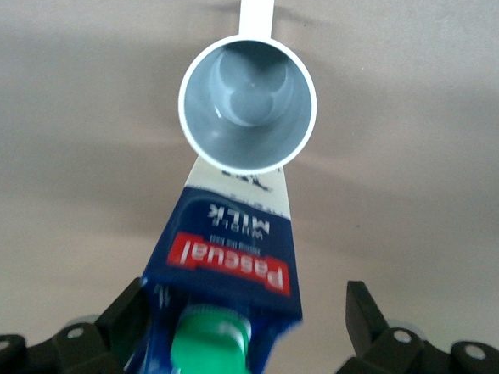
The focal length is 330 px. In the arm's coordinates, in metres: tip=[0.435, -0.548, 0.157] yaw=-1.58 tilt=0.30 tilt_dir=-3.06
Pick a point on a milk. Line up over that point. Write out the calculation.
Milk: pixel (227, 254)
Where the gripper would land: (250, 298)
Error right in the picture ~ -0.009 m
Error up in the picture ~ 0.031 m
Picture right, in the arm's axes = (cos(yaw), sin(yaw)) = (cos(-1.58), sin(-1.58)) = (-0.009, -1.000)
Picture up, in the arm's axes = (-sin(yaw), cos(yaw)) = (1.000, -0.009)
Move = error right * picture right + error up * picture up = -0.009 * (-0.009, -1.000) + 0.031 * (1.000, -0.009) = (0.031, 0.009) m
Target = tip + move = (0.435, -0.548) + (0.031, 0.009) = (0.466, -0.539) m
Length of the move = sqrt(0.031**2 + 0.009**2) = 0.032 m
Already lined up (within 0.02 m)? 0.032 >= 0.02, so no
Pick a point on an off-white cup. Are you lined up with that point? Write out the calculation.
Off-white cup: pixel (248, 103)
Where the gripper would land: (250, 298)
Error right in the picture ~ -0.003 m
Error up in the picture ~ 0.068 m
Picture right, in the arm's axes = (cos(yaw), sin(yaw)) = (cos(-1.58), sin(-1.58)) = (-0.009, -1.000)
Picture up, in the arm's axes = (-sin(yaw), cos(yaw)) = (1.000, -0.009)
Move = error right * picture right + error up * picture up = -0.003 * (-0.009, -1.000) + 0.068 * (1.000, -0.009) = (0.068, 0.002) m
Target = tip + move = (0.435, -0.548) + (0.068, 0.002) = (0.503, -0.546) m
Length of the move = sqrt(0.068**2 + 0.002**2) = 0.068 m
Lined up (within 0.02 m)? 0.068 >= 0.02, so no
